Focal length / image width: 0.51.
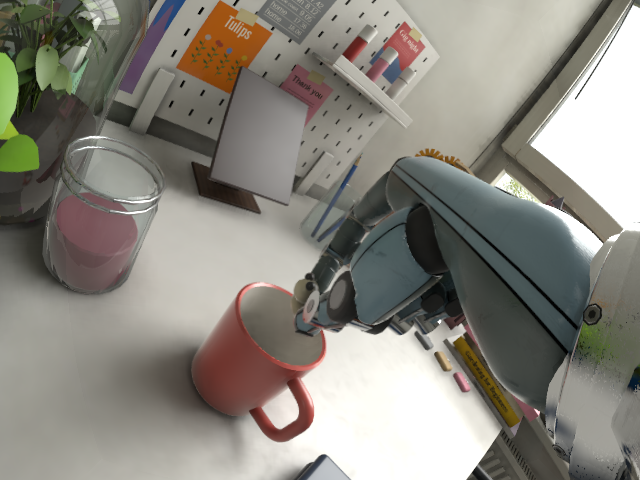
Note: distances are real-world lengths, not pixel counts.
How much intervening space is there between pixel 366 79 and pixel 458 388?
0.588 meters

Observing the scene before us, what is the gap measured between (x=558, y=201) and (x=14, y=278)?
0.931 m

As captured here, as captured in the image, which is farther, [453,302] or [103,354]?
[103,354]

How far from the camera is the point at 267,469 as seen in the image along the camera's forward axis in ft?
0.708

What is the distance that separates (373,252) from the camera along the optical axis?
114mm

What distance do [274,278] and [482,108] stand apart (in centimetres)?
84.1

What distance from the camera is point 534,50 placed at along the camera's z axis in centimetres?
75.8

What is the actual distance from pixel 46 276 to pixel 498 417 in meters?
0.754

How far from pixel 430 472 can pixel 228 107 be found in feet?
1.849

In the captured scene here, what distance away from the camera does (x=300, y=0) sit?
1.429ft

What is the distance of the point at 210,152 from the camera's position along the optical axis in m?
0.607

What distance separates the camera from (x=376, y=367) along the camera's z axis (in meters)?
0.426

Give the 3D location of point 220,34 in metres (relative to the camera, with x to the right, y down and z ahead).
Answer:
(-0.158, -0.327, 0.427)

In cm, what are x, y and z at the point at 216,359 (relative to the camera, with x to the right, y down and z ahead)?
(-7.5, 8.7, 21.6)

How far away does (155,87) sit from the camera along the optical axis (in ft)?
1.423

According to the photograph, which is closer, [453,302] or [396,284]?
[396,284]

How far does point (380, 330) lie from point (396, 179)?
65 millimetres

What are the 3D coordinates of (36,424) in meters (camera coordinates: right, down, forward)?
(-0.181, 0.118, 0.125)

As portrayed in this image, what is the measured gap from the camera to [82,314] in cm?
21.0

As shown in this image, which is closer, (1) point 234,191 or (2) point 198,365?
(2) point 198,365

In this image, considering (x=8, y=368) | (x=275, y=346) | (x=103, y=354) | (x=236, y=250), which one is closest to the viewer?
(x=8, y=368)

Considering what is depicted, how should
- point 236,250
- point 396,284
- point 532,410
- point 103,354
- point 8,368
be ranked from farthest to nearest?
point 532,410
point 236,250
point 103,354
point 8,368
point 396,284

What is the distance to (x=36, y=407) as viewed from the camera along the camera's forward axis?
133 mm
